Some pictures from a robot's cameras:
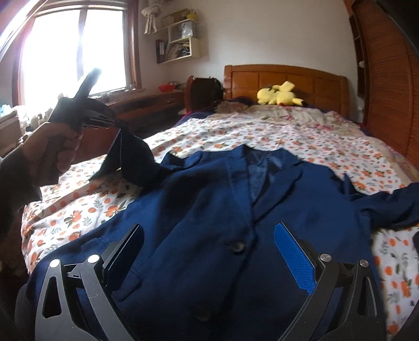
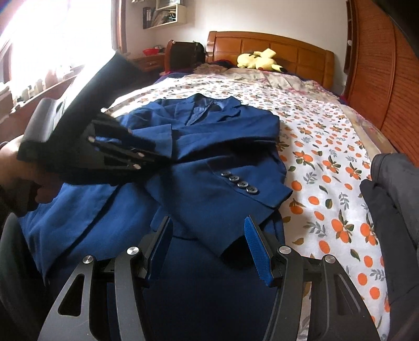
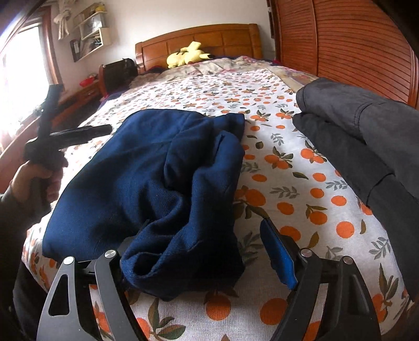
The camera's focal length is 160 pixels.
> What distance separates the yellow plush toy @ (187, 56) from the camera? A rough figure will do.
Measured from the camera, the yellow plush toy @ (187, 56) is 51 in away.
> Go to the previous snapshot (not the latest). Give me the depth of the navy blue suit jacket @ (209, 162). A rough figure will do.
In camera coordinates, the navy blue suit jacket @ (209, 162) has a depth of 9 in.
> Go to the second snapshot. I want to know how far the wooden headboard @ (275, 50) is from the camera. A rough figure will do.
The distance from the camera to the wooden headboard @ (275, 50) is 48 in.
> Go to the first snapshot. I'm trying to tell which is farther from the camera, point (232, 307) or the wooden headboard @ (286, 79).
From the camera's viewpoint, the farther of point (232, 307) and the wooden headboard @ (286, 79) is the wooden headboard @ (286, 79).
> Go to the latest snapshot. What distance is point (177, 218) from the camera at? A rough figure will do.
The range from the camera to point (177, 218) is 4 in.
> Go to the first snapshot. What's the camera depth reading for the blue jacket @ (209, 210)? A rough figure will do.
The blue jacket @ (209, 210) lies at roughly 11 in from the camera.
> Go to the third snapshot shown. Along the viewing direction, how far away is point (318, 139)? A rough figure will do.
The distance from the camera to point (318, 139) is 8 in.
